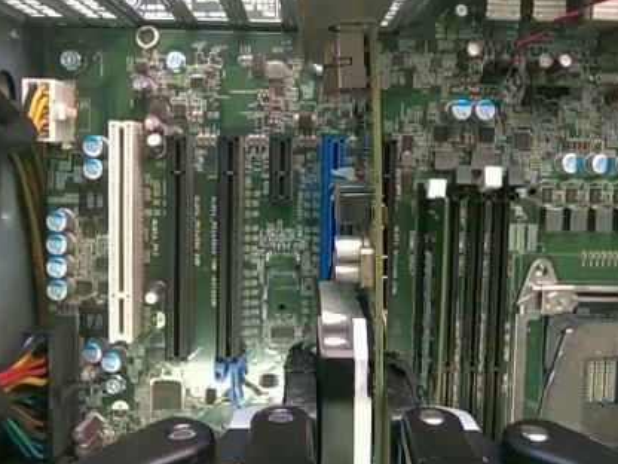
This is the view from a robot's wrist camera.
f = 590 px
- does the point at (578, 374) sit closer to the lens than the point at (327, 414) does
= no
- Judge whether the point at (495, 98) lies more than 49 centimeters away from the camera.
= no
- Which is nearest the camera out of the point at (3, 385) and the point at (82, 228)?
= point at (3, 385)
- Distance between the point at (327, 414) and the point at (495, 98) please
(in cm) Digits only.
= 15.7
